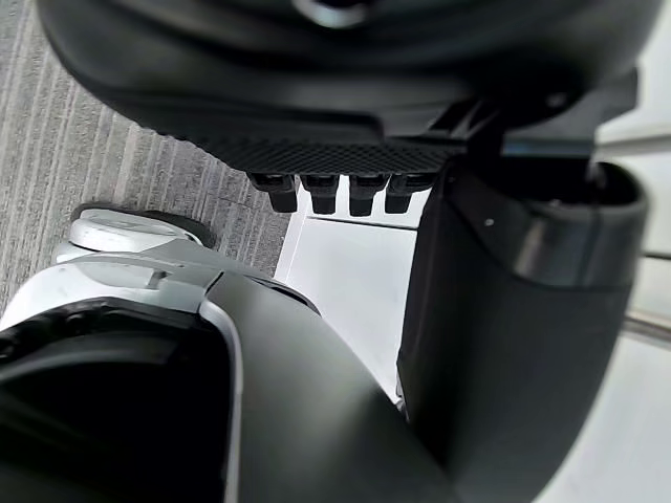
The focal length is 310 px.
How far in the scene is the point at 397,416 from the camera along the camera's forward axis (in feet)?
0.204

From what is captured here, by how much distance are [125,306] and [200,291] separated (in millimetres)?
19

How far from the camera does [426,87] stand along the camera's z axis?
4.4 centimetres

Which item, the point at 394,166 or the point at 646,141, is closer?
the point at 394,166

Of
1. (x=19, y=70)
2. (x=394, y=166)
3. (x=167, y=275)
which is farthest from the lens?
(x=19, y=70)

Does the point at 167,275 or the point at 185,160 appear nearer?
the point at 167,275

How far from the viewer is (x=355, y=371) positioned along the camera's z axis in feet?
0.227

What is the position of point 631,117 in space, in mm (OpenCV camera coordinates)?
(127, -69, 141)

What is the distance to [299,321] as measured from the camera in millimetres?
80

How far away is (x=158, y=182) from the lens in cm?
51.5

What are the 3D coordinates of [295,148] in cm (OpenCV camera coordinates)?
(-1.2, -2.6, 6.8)

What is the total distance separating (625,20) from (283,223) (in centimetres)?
60.9

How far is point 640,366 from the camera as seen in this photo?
0.128m

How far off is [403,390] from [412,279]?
24 millimetres

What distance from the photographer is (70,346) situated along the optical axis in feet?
0.208

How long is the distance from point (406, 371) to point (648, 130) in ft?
0.525

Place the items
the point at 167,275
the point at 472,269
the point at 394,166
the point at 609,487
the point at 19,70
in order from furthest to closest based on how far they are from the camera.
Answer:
the point at 19,70 > the point at 609,487 > the point at 167,275 > the point at 394,166 > the point at 472,269

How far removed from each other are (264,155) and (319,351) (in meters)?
0.048

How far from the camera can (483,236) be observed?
0.045 meters

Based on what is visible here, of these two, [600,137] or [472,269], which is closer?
[472,269]

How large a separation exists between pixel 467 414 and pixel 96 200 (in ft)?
2.027

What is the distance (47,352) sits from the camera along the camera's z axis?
0.060m

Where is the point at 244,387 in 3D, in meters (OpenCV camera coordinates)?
(-0.019, 0.021, 0.056)
